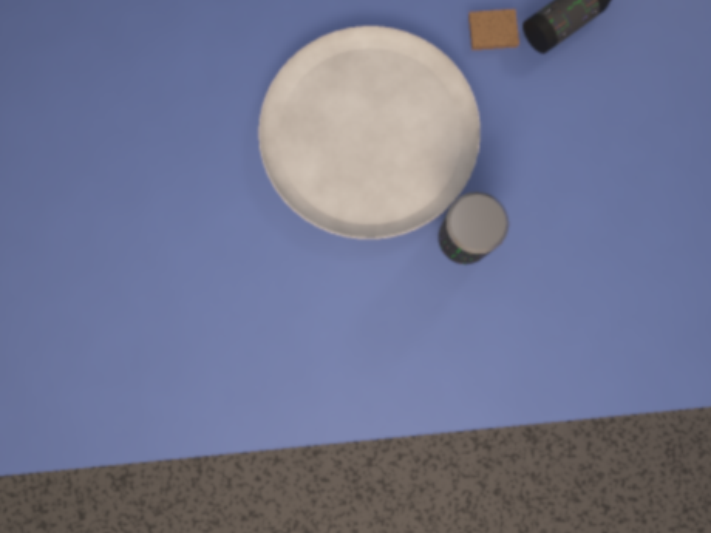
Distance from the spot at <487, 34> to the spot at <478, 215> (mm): 280
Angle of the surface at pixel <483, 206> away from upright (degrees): 89
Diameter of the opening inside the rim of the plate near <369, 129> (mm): 270
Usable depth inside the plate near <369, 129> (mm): 19
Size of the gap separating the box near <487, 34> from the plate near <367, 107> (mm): 39
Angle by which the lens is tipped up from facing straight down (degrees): 6
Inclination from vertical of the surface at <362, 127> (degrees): 90
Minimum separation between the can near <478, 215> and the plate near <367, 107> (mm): 7
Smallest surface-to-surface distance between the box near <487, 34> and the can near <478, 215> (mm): 214
